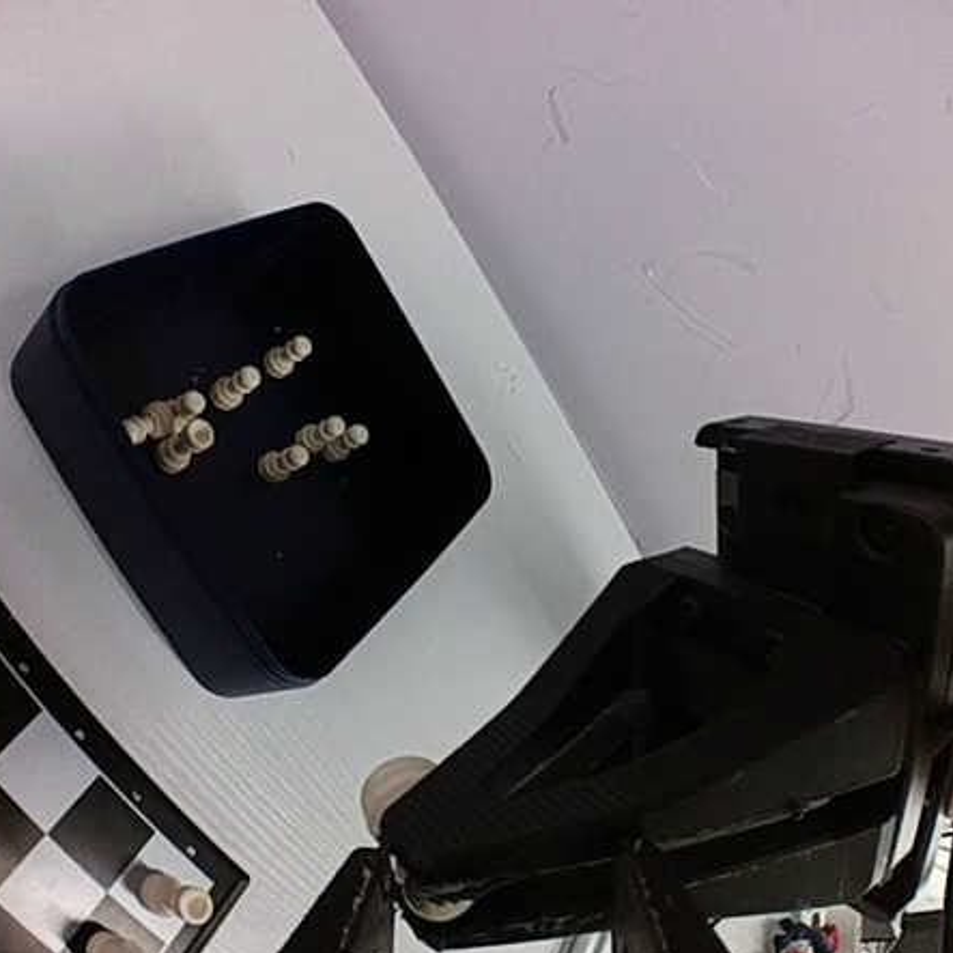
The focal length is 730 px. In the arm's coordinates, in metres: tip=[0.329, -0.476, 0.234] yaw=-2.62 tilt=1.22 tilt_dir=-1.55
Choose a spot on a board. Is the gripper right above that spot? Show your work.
Board: pixel (1, 827)
Going straight down, the gripper lands at: (503, 882)
Offset right in the picture ≈ -0.015 m
Offset up in the picture ≈ 0.000 m
Picture right, in the arm's axes = (cos(yaw), sin(yaw)) = (cos(-2.62), sin(-2.62)) = (-0.867, -0.498)
Picture up, in the arm's axes = (-sin(yaw), cos(yaw)) = (0.498, -0.867)
Move = offset right · picture right + offset up · picture up = -0.015 · (-0.867, -0.498) + 0.000 · (0.498, -0.867) = (0.013, 0.007) m
Target = tip + move = (0.329, -0.476) + (0.013, 0.007) = (0.342, -0.469) m
Length of the move = √(0.013² + 0.007²) = 0.015 m
Lined up (within 0.02 m)? 0.015 < 0.02, so yes
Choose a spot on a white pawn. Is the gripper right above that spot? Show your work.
White pawn: pixel (231, 388)
Going straight down, the gripper lands at: (503, 882)
Offset right in the picture ≈ 0.039 m, after correcting for the viewing angle (in raw pixels, the point is left of the landing spot)
Offset up in the picture ≈ 0.213 m
Picture right, in the arm's axes = (cos(yaw), sin(yaw)) = (cos(-2.62), sin(-2.62)) = (-0.867, -0.498)
Picture up, in the arm's axes = (-sin(yaw), cos(yaw)) = (0.498, -0.867)
Move = offset right · picture right + offset up · picture up = 0.039 · (-0.867, -0.498) + 0.213 · (0.498, -0.867) = (0.072, -0.204) m
Target = tip + move = (0.329, -0.476) + (0.072, -0.204) = (0.401, -0.680) m
Length of the move = √(0.072² + (-0.204)²) = 0.216 m
Lined up (within 0.02 m)? 0.216 ≥ 0.02, so no
